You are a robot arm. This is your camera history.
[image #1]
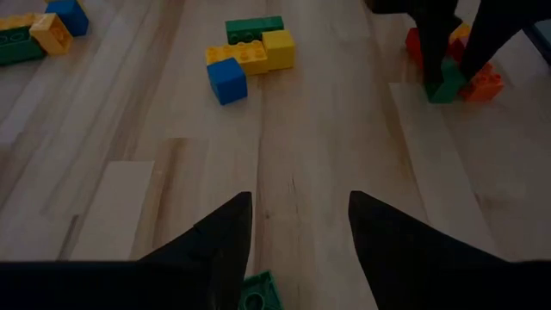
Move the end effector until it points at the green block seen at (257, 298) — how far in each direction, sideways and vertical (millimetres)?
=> left: 22, down: 86
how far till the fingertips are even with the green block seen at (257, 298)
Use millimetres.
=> 36
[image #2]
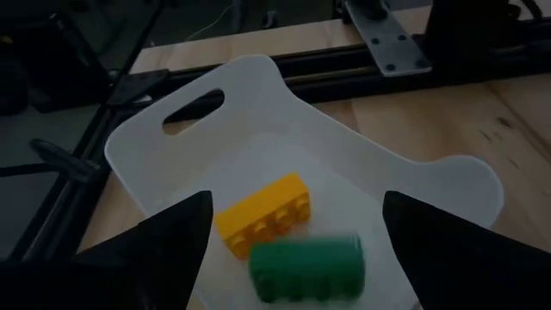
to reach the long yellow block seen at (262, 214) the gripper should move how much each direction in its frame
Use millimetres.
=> left: 20, down: 38, forward: 55
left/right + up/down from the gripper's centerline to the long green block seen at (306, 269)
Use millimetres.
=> right: 5, down: 46
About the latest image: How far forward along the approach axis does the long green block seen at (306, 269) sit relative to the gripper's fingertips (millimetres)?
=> 17
